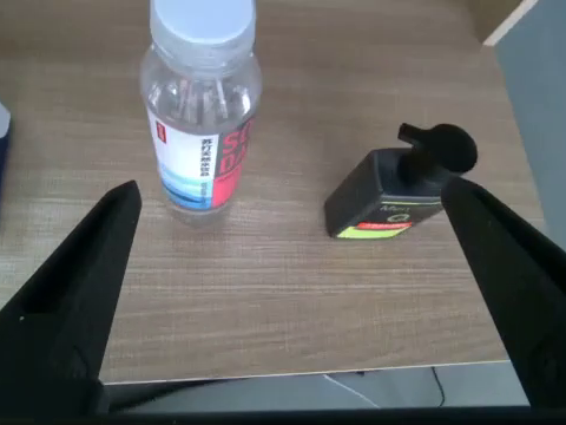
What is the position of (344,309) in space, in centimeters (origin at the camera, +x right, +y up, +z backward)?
(5.1, -8.0, -32.3)

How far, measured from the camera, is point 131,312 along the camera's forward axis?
28.9cm

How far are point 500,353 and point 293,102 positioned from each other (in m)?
0.294

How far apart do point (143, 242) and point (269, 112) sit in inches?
6.75

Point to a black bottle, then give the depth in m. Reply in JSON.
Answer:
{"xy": [384, 203], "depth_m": 0.255}

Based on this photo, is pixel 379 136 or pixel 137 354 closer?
pixel 137 354

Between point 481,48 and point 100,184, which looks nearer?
point 100,184

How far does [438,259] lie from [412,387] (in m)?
0.930

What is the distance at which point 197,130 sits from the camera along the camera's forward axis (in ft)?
0.605

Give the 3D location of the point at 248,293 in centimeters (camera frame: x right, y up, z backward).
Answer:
(-2.9, -6.5, -31.1)

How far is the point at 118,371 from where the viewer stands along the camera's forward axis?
0.273m

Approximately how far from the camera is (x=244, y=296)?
1.016ft

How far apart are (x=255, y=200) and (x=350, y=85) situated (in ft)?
0.557

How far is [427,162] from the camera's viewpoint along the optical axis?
22.3 centimetres

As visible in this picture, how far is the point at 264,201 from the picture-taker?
341 millimetres

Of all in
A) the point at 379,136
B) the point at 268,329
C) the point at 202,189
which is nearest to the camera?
the point at 202,189

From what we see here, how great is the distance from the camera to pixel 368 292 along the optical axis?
1.089 feet

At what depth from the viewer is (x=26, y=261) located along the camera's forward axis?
0.934 ft
